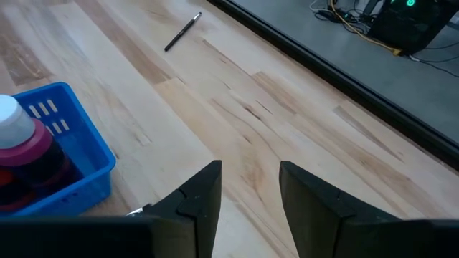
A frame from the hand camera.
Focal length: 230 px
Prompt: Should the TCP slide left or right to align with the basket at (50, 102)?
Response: Left

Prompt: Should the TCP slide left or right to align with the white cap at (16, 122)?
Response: Left

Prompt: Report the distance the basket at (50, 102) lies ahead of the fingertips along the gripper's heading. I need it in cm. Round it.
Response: 12 cm

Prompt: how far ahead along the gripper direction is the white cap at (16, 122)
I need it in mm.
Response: 36 mm

